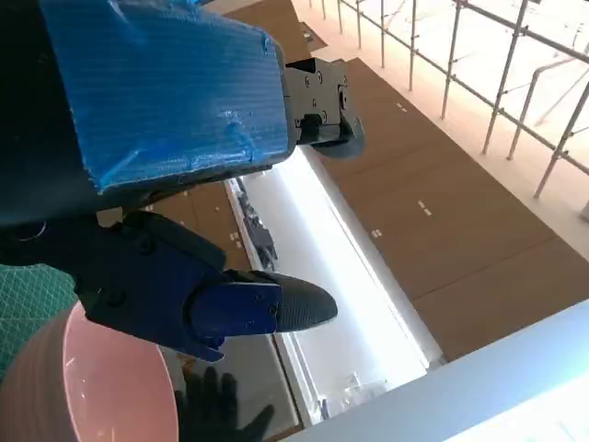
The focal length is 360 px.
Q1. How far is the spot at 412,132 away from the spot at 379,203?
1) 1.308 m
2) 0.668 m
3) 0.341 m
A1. 2

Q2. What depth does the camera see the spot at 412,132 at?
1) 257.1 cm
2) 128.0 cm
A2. 1

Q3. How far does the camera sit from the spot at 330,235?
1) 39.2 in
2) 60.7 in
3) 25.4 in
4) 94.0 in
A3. 4

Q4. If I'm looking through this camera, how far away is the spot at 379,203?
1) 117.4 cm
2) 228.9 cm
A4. 2

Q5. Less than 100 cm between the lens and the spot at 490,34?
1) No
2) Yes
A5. 1

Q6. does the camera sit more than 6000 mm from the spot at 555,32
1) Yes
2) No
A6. 2

